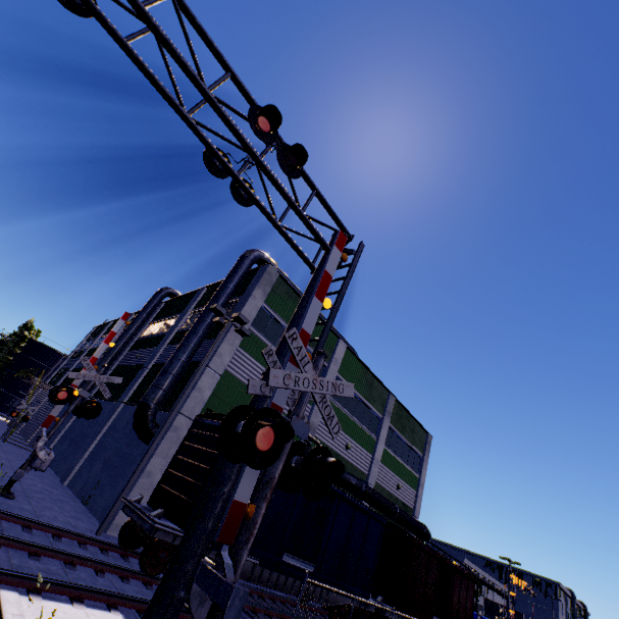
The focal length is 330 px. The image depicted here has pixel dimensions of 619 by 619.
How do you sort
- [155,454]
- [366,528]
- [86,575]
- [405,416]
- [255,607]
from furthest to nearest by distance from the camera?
[405,416]
[366,528]
[155,454]
[255,607]
[86,575]

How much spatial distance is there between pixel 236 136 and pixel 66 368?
46798 millimetres

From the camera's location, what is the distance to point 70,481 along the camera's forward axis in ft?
58.5

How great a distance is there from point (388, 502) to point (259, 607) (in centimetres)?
1450

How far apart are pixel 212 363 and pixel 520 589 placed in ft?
190

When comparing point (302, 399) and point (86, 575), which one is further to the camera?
point (86, 575)

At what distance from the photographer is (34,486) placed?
14219 millimetres

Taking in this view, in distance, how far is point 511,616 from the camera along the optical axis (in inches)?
1610

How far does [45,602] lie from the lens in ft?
19.7

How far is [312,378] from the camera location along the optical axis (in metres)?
5.10

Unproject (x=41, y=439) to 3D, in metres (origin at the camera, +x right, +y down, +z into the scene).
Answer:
(-9.75, 4.72, 11.74)

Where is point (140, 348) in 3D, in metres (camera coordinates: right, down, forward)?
(-13.87, 3.20, 26.56)

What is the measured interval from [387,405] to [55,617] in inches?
977

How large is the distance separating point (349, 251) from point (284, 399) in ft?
15.7

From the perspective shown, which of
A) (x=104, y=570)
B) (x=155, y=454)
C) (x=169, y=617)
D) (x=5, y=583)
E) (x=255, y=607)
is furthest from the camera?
(x=155, y=454)

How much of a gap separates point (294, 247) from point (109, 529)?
1322cm

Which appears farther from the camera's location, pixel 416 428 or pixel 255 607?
pixel 416 428

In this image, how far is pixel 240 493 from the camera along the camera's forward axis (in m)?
4.09

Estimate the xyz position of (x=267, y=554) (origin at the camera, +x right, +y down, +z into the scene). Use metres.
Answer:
(-1.51, 8.84, 11.73)

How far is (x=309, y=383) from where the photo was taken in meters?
5.04

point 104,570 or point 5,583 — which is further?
point 104,570

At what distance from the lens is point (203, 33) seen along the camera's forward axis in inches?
228

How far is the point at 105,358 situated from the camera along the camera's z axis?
2581 cm
